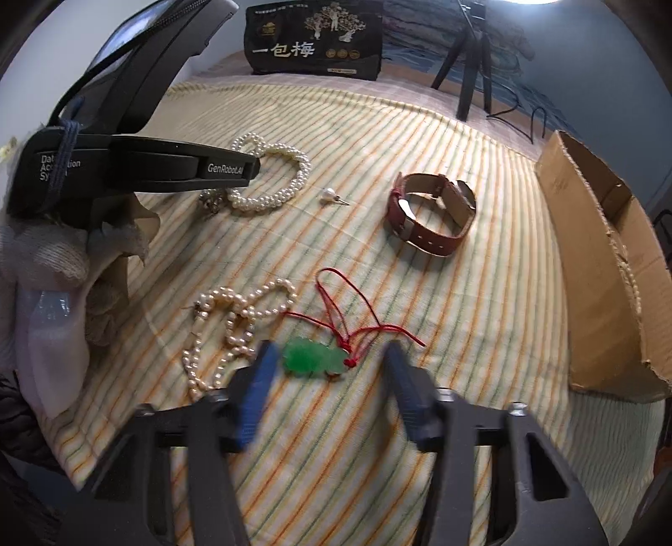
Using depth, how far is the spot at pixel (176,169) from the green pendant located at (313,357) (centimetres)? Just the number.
9.9
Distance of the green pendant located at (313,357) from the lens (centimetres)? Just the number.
11.7
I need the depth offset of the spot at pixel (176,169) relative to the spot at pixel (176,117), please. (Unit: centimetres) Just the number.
-17.4
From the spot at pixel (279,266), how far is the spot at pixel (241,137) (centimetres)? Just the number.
14.4
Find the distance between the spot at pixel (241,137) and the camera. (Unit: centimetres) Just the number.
19.9
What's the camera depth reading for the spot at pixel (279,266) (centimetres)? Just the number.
14.2
